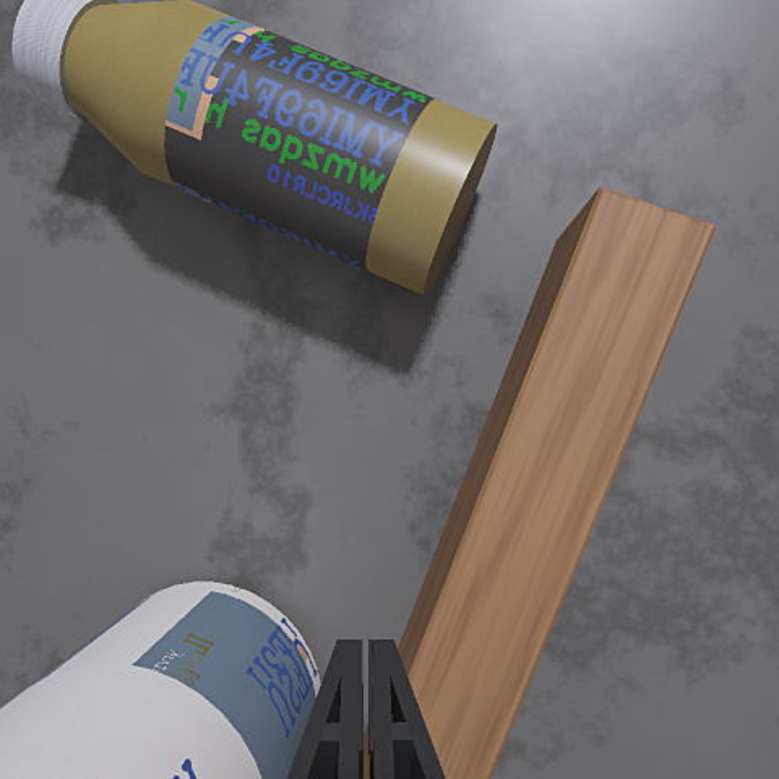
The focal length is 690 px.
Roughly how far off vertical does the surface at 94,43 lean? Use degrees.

69

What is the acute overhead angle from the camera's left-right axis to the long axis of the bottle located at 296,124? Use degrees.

24

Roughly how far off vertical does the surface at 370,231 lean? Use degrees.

48

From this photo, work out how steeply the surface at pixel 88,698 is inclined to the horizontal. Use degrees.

90

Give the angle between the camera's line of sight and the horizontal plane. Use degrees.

84

